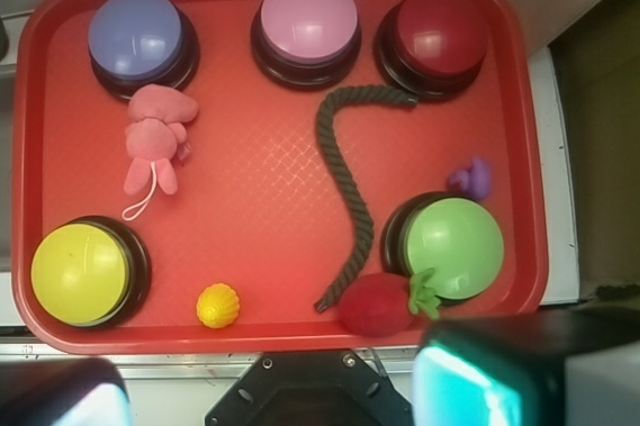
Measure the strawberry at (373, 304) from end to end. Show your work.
Real size ≈ 4.5 cm
Endpoints: (370, 273), (378, 338)
Size in the image = √((378 − 370)² + (338 − 273)²) = 65 px
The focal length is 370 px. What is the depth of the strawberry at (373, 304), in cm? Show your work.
Distance from the camera = focal length × real size ÷ size in the image = 370 × 4.5 ÷ 65 = 25.6 cm
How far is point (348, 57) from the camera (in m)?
0.282
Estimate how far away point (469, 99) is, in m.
0.299
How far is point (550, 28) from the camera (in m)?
0.259
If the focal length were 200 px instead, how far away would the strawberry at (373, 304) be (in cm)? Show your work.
Distance from the camera = focal length × real size ÷ size in the image = 200 × 4.5 ÷ 65 = 13.8 cm
